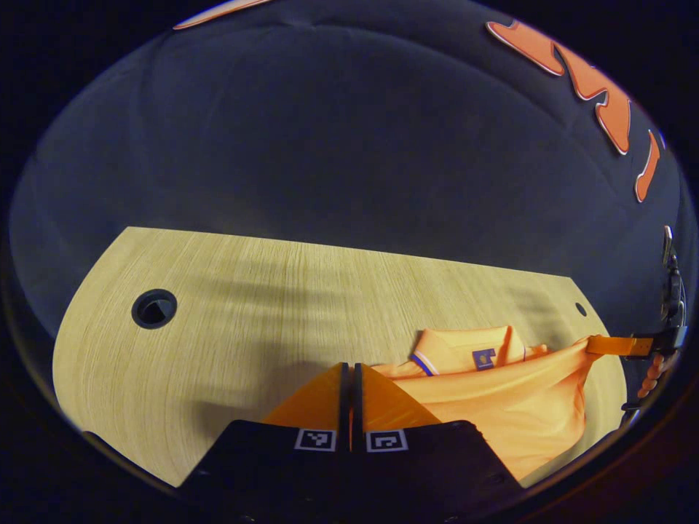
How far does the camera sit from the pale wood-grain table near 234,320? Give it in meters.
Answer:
~0.194 m.
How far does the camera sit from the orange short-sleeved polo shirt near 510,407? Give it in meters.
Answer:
~0.150 m.
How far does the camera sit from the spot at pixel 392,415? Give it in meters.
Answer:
~0.080 m.
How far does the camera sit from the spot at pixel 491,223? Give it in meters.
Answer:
~0.296 m.
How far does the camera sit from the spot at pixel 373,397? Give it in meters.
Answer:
~0.098 m.
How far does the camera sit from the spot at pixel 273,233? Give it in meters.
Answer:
~0.290 m.
